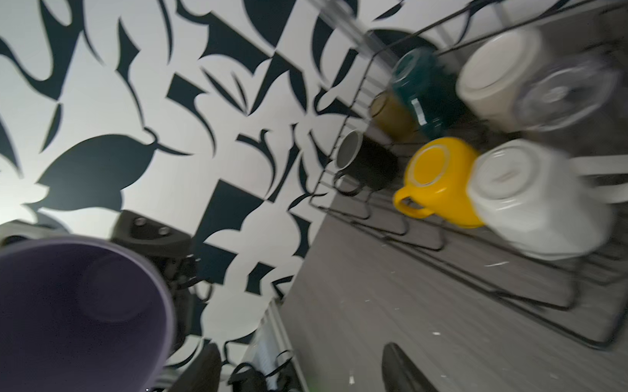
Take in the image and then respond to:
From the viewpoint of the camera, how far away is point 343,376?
44.6 cm

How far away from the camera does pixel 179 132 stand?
0.572 m

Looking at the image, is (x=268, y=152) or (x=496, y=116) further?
(x=268, y=152)

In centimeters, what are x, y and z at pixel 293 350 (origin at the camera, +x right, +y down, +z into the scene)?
(-5.0, 33.8, 58.5)

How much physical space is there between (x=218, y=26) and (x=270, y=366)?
742 mm

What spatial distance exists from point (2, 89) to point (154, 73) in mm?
254

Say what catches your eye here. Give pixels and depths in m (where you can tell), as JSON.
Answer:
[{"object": "yellow mug", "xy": [441, 179], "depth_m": 0.283}, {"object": "black wire dish rack", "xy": [428, 250]}]

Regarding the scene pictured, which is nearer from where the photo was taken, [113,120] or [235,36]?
[113,120]

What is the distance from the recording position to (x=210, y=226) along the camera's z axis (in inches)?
25.04

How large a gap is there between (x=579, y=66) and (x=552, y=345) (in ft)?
0.790

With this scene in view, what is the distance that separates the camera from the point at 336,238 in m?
0.622

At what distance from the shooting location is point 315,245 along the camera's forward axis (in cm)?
68.6

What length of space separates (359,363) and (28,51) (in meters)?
0.789

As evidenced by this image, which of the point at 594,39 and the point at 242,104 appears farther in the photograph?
the point at 242,104

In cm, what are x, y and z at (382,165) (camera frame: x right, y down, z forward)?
(12.0, -4.9, 46.4)

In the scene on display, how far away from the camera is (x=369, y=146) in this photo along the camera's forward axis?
1.479 feet

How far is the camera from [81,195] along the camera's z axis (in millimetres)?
527

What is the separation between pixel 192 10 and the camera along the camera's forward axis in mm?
538
